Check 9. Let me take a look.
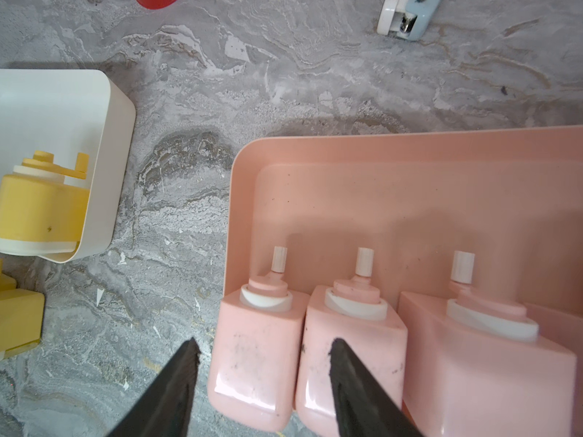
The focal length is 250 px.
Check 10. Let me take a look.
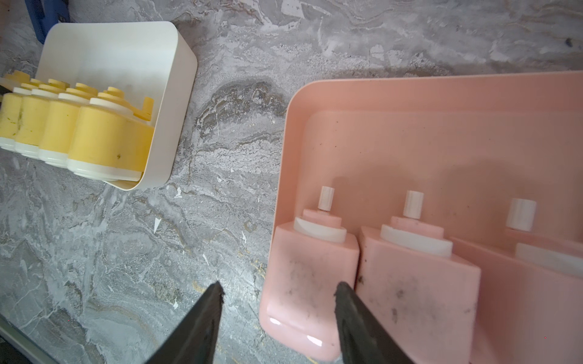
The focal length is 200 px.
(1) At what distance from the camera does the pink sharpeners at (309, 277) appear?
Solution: ~118 mm
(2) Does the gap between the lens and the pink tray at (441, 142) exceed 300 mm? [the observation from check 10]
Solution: no
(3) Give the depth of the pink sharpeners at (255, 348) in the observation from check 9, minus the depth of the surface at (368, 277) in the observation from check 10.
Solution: 30 mm
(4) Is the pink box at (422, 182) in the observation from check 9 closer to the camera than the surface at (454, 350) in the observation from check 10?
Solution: no
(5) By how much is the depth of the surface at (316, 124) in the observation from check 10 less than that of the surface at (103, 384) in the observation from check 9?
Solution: 39 mm
